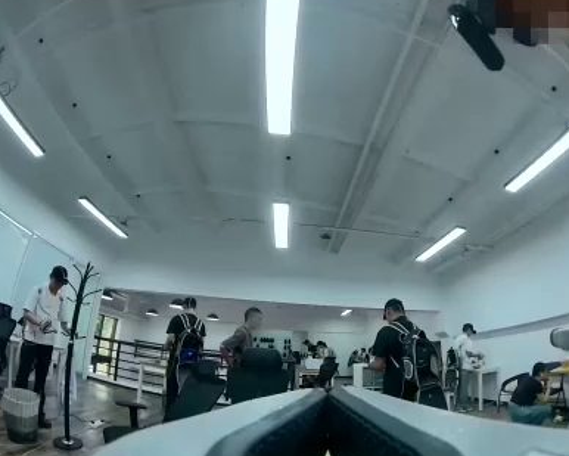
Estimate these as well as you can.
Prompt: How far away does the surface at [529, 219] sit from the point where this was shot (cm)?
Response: I'd estimate 244.8 centimeters.

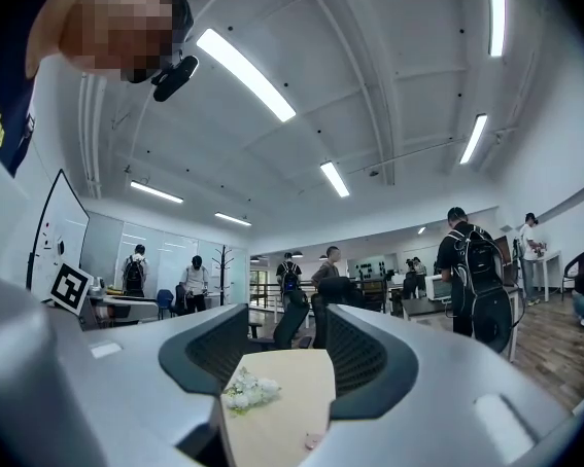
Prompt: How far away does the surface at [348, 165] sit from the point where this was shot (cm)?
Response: I'd estimate 337.9 centimeters.

